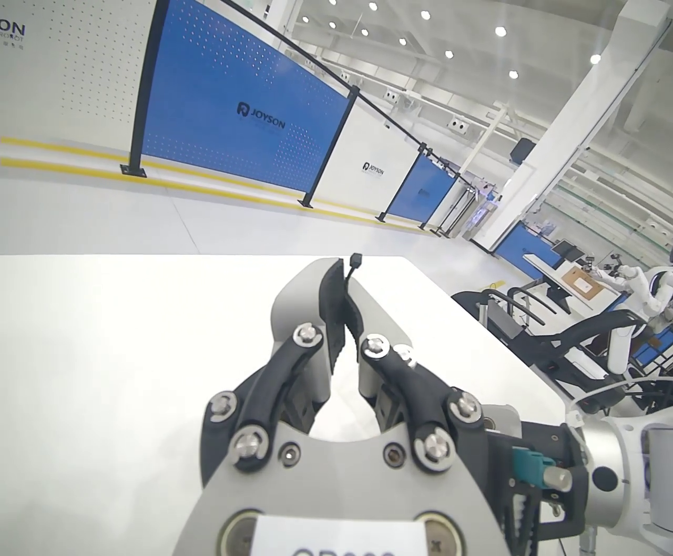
Measured from the camera, the closer of the spot at (474, 447) and the spot at (473, 389) is the spot at (474, 447).
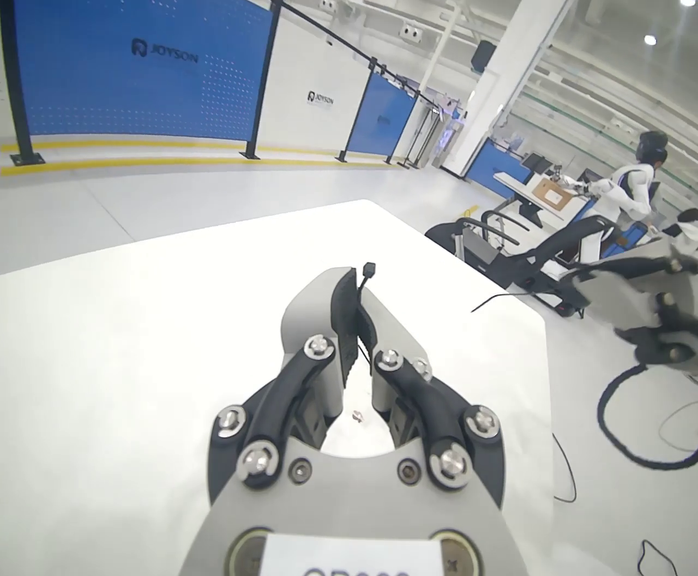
Measured from the camera, the closer of the spot at (529, 113) and the spot at (474, 343) is the spot at (474, 343).
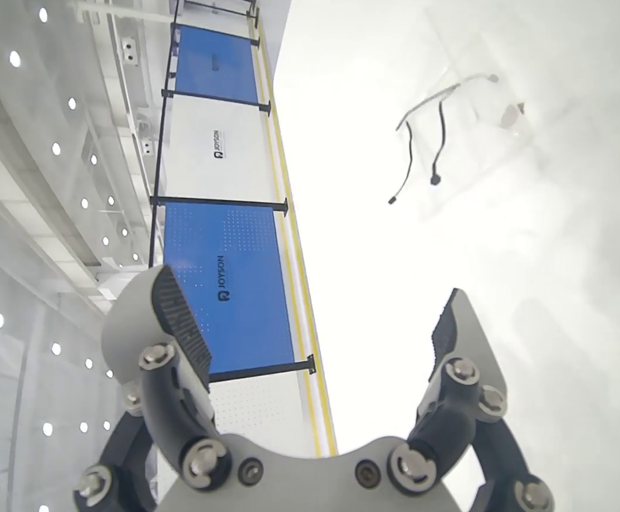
Measured from the camera, the closer of the spot at (508, 201) and the spot at (244, 423) is the spot at (508, 201).
